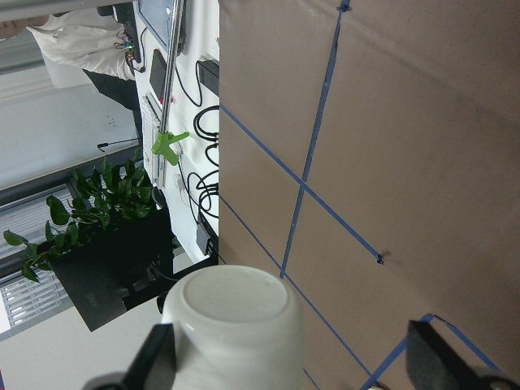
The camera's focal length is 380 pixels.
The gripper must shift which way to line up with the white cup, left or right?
Left.
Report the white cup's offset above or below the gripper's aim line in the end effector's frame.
1.3 cm up.
